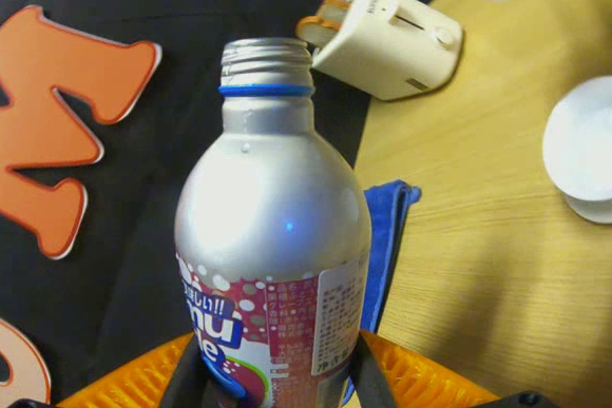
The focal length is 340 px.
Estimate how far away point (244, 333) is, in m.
0.090
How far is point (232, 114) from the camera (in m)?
0.090
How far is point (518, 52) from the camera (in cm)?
22.8
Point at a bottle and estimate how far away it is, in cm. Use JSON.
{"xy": [270, 217], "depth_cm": 8.1}
